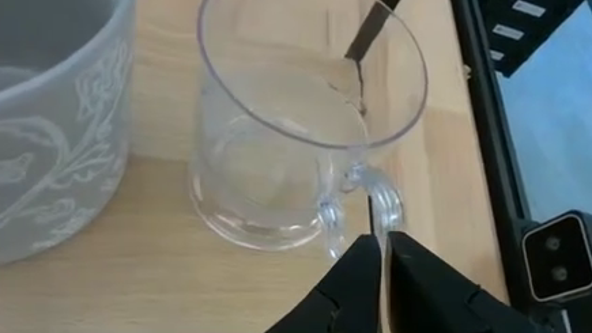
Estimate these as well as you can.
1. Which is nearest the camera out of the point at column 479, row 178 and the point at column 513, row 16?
The point at column 479, row 178
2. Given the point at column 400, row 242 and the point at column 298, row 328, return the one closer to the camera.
The point at column 298, row 328
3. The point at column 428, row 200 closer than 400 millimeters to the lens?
Yep
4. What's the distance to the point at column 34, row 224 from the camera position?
136 millimeters
